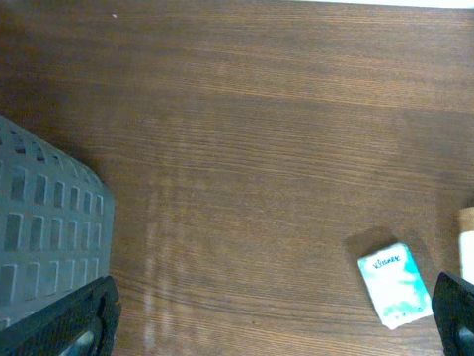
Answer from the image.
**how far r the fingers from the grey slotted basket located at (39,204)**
~25.8 centimetres.

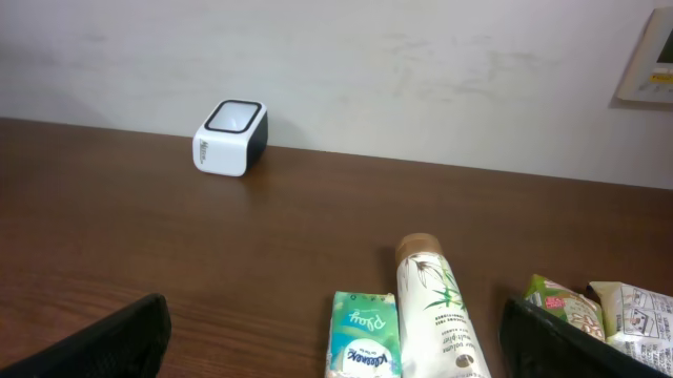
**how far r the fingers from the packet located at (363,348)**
~16.7 centimetres.

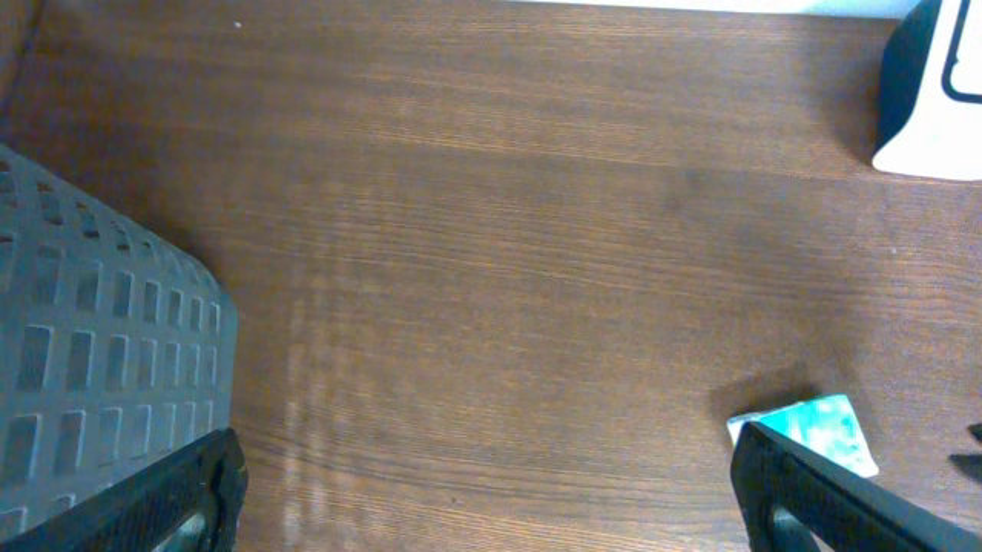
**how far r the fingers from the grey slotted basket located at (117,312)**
~25.6 centimetres.

